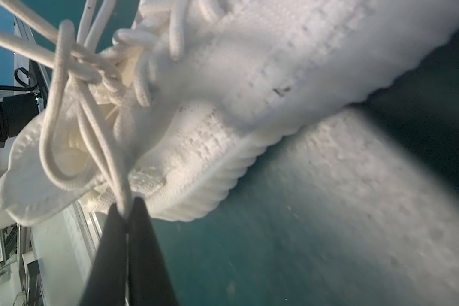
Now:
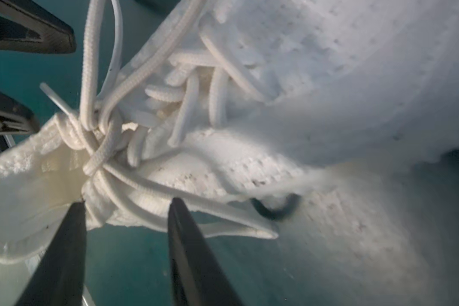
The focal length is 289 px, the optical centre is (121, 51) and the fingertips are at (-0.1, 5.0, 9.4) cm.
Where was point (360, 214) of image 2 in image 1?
[364, 131]
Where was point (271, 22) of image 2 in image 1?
out of view
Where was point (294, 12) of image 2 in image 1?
out of view
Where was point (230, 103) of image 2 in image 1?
out of view
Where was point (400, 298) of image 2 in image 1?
[416, 227]
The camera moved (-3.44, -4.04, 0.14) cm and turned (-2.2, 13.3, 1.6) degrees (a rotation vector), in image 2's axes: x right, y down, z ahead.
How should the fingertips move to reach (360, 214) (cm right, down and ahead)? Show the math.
Same point in image 1: (364, 131)
Lens distortion: small
Without the rotation = (364, 131) rotated by (2.2, -13.3, -1.6) degrees = (267, 104)
Disparity in y = 104 - 214 = -110 px
Pixels from centre = 104 - 51 = 53 px
Depth = (focal length · move down - pixels from centre · move ahead) / disparity = (289 · (-4.04) - 53 · 0.14) / (-110) = (-1167.56 - 7.42) / (-110) = -1174.98 / (-110) = 10.7 cm
Right of the camera ≈ 8.9 cm
Down from the camera ≈ 5.7 cm
From the fingertips = (right, down, depth) - fingertips = (8.9, 5.7, 10.7) - (-0.1, 5.0, 9.4) = (9.0, 0.7, 1.3) cm
Is that point where the fingertips would close? no
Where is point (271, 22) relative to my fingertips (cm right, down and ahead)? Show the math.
Same point in image 1: out of view, so can't triangulate
Estimated depth ≈ 9.1 cm
Right of the camera = (x - centre x) · depth / focal length = (271 - 121) · 9.1 / 289 = 4.7 cm
Down from the camera = (y - centre y) · depth / focal length = (22 - 51) · 9.1 / 289 = -0.9 cm
From the fingertips = (right, down, depth) - fingertips = (4.7, -0.9, 9.1) - (-0.1, 5.0, 9.4) = (4.8, -5.9, -0.3) cm
Is that point where the fingertips would close? no
